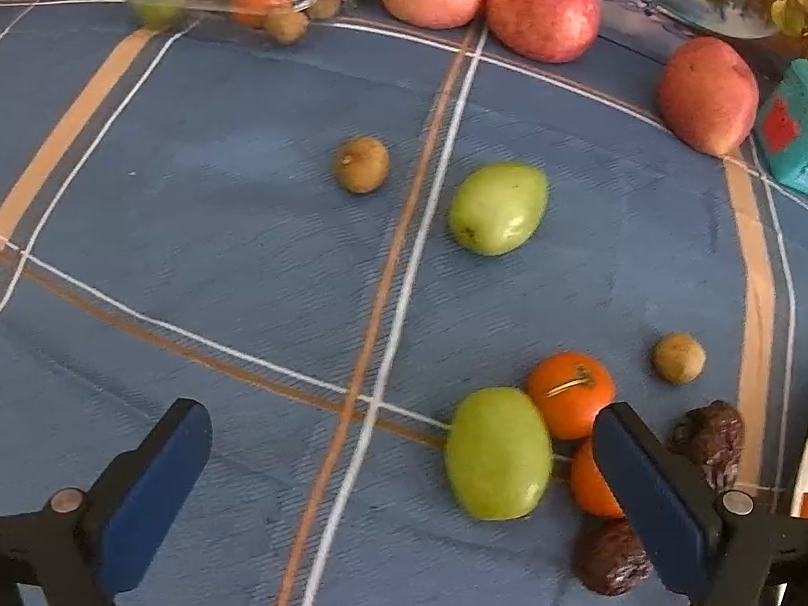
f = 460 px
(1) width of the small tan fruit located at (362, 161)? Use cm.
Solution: 2.5
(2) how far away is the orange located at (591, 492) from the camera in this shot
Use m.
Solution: 0.152
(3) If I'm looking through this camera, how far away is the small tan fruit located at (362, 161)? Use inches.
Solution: 8.2
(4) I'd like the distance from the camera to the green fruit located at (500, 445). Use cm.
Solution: 14.9
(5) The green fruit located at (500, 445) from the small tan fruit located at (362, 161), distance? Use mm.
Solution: 136
